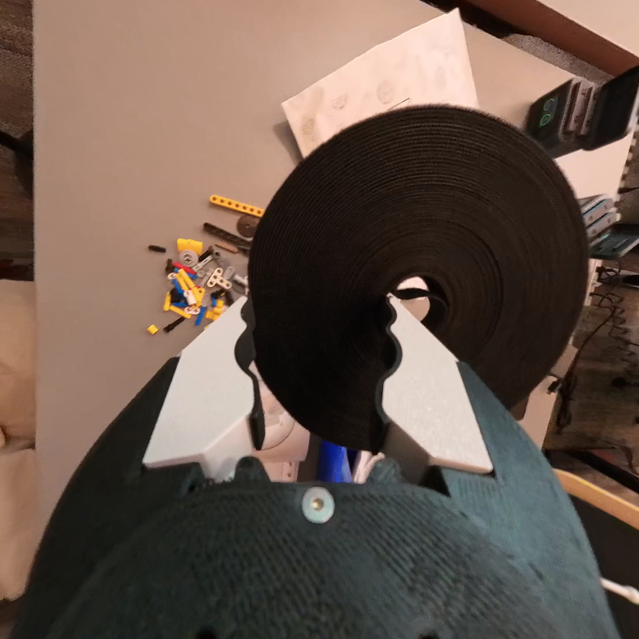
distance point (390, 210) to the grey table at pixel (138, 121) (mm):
291
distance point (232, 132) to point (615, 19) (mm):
515
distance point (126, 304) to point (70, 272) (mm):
59
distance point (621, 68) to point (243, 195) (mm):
565
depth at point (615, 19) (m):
0.347
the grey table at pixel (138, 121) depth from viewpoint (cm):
26.8
